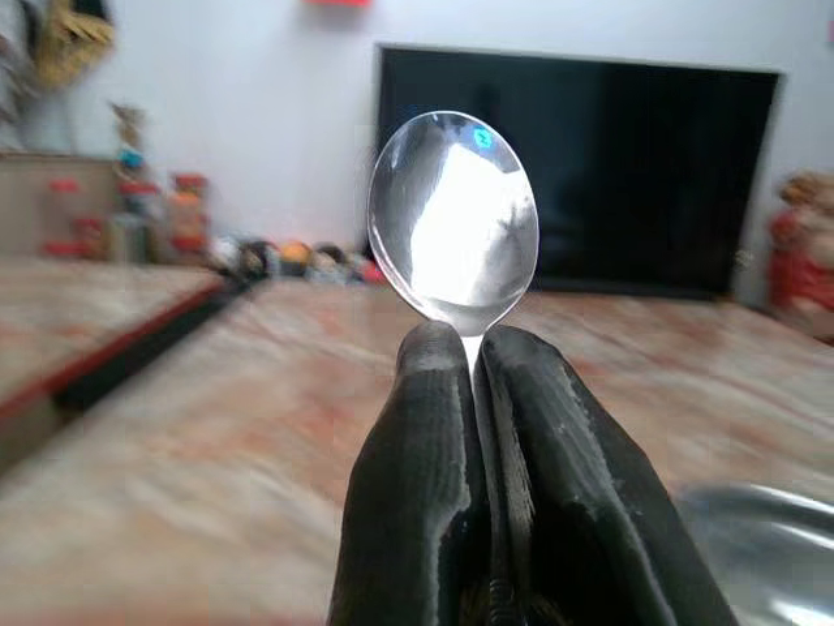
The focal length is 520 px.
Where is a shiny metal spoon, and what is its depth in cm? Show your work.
Position in the image: (452, 221)
Opposite edges: (385, 146), (524, 293)
Span in the image = sqrt((524 - 385)^2 + (293 - 146)^2) = 202 px
Physical span: about 4.8 cm
Depth = focal length * physical span / span in the image = 520 * 4.8 / 202 = 12.4 cm
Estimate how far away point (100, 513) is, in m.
0.32
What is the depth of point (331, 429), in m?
0.44
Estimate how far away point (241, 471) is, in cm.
37.1
